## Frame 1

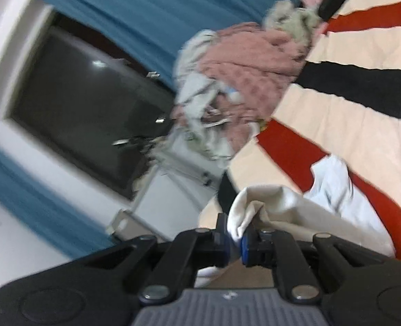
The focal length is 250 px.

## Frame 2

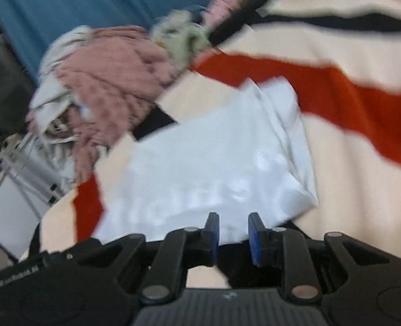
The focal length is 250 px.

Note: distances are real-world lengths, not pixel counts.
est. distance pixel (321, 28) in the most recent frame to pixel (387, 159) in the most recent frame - 0.33 m
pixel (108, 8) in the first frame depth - 1.56 m
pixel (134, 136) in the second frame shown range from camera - 0.56 m
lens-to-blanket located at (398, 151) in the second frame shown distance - 0.18 m
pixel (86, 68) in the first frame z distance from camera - 1.89 m
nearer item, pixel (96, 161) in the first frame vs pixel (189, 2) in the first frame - pixel (189, 2) in the first frame
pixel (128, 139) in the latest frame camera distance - 0.57 m
